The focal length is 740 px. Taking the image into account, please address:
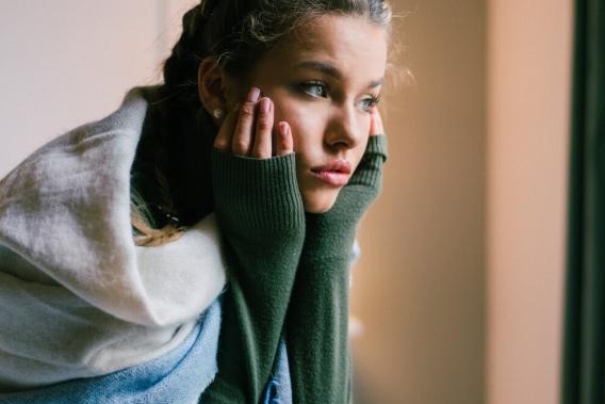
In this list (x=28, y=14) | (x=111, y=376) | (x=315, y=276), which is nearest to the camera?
(x=111, y=376)

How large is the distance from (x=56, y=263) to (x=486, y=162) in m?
1.57

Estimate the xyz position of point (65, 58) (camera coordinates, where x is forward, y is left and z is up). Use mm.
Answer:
(1865, 578, 354)

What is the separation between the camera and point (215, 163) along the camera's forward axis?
0.77 metres

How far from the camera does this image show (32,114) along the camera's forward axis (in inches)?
73.7

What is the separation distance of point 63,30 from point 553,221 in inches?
49.5

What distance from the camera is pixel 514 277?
5.94 ft

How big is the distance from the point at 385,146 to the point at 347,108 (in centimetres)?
19

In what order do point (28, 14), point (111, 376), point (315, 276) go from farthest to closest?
point (28, 14)
point (315, 276)
point (111, 376)

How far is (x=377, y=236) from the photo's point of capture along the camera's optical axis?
6.55 feet

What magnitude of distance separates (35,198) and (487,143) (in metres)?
1.55

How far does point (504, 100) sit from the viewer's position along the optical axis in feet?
6.18

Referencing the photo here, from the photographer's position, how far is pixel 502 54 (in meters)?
1.90

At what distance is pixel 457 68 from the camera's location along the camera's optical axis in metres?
1.99

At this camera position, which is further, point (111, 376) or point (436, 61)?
point (436, 61)

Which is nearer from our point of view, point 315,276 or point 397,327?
point 315,276

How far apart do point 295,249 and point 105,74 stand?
4.09 ft

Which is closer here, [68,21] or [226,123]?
[226,123]

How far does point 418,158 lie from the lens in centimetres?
200

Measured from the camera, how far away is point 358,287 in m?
2.02

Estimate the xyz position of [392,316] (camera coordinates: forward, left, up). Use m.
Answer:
(2.02, -0.25, -0.31)

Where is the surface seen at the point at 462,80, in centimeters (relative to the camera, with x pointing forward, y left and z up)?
(199, -44, 34)

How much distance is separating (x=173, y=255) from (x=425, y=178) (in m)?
1.40
